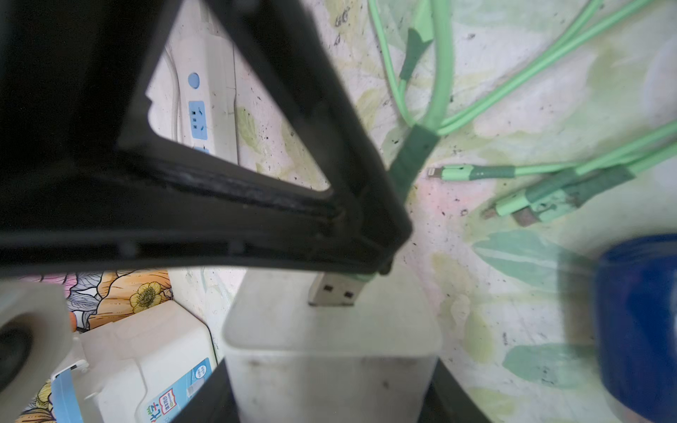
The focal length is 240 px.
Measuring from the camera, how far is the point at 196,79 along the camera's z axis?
22.3 cm

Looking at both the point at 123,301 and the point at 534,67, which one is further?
the point at 123,301

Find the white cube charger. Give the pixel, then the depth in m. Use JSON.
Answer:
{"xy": [329, 341], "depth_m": 0.059}

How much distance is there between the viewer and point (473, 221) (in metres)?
0.128

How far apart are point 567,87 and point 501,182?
0.136 feet

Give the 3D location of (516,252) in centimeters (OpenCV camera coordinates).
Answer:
(9.3, 2.3, 11.9)

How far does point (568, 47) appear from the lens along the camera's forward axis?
9.3 cm

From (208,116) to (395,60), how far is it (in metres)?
0.180

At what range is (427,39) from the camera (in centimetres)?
11.8

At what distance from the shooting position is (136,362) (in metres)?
0.342

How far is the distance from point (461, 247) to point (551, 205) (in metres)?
0.044

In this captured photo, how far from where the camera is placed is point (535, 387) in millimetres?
126

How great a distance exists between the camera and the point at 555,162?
10.3 centimetres

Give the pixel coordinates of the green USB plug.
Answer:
[331,290]

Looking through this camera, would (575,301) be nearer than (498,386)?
Yes

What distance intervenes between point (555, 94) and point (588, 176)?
0.113 ft

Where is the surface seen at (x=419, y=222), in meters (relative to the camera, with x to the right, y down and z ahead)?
(0.054, 0.010, 0.146)

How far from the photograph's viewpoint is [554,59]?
0.316 ft
